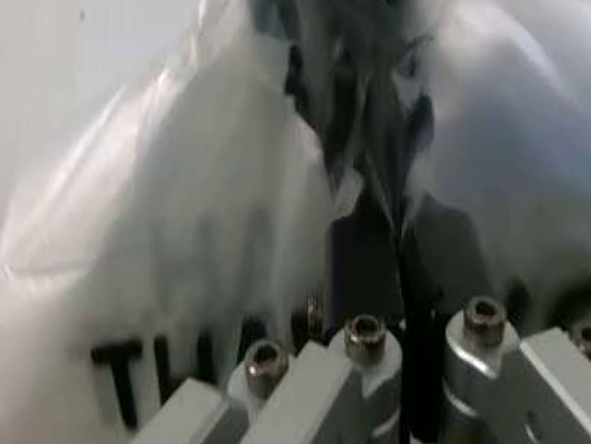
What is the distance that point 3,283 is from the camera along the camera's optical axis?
0.651 ft

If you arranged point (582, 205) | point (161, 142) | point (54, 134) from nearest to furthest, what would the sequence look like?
point (582, 205), point (161, 142), point (54, 134)

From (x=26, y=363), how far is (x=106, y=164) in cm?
6.6

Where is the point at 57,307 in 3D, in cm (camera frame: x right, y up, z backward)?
(-8.8, -2.4, -19.0)

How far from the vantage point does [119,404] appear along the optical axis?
19.4cm

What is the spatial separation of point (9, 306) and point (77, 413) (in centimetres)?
4.0

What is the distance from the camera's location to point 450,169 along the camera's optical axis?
143 mm

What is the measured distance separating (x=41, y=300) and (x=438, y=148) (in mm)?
151

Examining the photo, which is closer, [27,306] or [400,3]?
[400,3]

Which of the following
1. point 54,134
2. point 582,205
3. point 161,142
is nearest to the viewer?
point 582,205

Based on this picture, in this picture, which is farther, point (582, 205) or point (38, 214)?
point (38, 214)

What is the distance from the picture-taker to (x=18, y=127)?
248 millimetres

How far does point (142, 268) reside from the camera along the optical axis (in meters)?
0.18

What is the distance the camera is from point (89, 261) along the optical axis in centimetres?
18.5

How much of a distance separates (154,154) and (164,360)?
58 mm

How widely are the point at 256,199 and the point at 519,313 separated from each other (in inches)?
3.53

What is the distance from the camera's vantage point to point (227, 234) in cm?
17.4

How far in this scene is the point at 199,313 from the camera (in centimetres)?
18.1

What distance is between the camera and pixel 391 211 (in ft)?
0.41

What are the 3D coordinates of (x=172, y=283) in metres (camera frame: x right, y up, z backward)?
(-0.044, -0.017, -0.182)

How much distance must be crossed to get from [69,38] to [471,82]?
184mm

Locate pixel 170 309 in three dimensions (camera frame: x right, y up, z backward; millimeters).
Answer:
(-45, -24, -183)

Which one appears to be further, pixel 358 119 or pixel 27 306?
pixel 27 306
